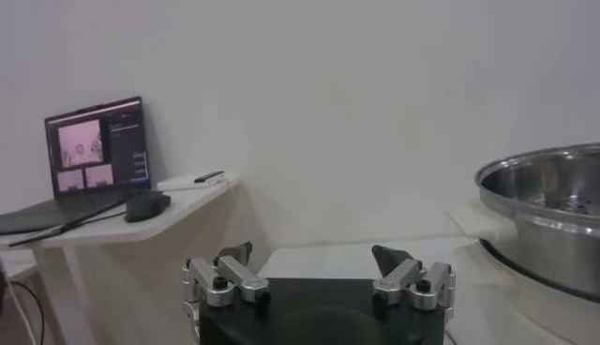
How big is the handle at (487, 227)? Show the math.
Actual size ≈ 6.6 cm
Opposite edges: (455, 208), (506, 239)
Size in pixels = √((506 − 455)² + (239 − 208)²) = 60 px
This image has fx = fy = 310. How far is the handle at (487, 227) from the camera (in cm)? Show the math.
Depth = focal length × actual size / size in pixels = 310 × 6.6 / 60 = 34.1 cm
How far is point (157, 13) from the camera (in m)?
0.786
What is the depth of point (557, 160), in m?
0.420
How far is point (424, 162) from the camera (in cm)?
68.5
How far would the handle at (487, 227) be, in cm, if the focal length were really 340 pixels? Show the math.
Depth = focal length × actual size / size in pixels = 340 × 6.6 / 60 = 37.4 cm
